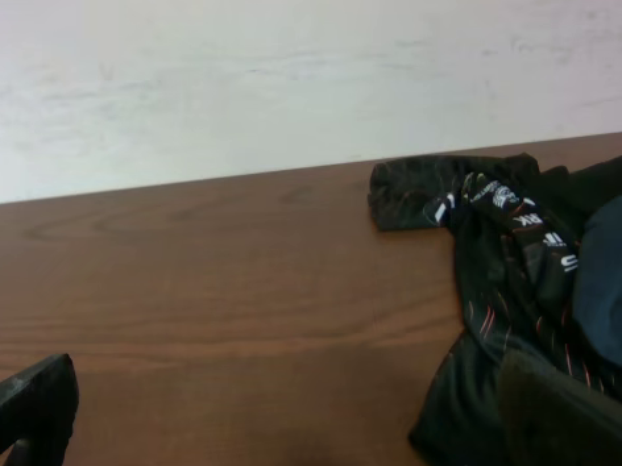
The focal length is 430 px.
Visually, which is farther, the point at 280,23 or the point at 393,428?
the point at 280,23

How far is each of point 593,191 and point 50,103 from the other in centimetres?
63.7

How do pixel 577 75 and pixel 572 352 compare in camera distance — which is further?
pixel 577 75

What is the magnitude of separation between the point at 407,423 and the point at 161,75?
1.545ft

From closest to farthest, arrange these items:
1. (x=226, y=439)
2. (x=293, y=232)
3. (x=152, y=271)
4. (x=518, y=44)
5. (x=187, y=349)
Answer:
(x=226, y=439) → (x=187, y=349) → (x=152, y=271) → (x=293, y=232) → (x=518, y=44)

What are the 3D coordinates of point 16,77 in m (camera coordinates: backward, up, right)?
(-0.506, 0.195, -0.368)

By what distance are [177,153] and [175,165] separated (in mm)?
17

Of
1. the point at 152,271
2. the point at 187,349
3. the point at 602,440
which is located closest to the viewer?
the point at 602,440

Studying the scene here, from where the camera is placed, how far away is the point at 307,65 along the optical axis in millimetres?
530

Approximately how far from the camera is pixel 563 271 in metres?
0.332

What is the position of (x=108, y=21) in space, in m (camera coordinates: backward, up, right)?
(-0.483, 0.248, -0.238)

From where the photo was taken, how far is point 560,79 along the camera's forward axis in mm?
572

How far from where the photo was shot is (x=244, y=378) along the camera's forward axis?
302mm

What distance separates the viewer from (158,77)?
51.9cm

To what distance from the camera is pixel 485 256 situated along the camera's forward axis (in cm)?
36.5

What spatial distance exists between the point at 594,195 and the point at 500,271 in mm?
175

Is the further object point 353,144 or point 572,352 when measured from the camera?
point 353,144

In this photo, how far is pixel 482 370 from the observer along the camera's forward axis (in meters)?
0.284

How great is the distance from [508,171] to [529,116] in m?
0.193

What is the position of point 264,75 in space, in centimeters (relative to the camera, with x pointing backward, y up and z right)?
(-53.0, 19.7, -5.9)

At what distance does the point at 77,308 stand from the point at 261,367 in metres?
0.195

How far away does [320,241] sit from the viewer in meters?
0.446

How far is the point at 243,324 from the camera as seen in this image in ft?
1.148
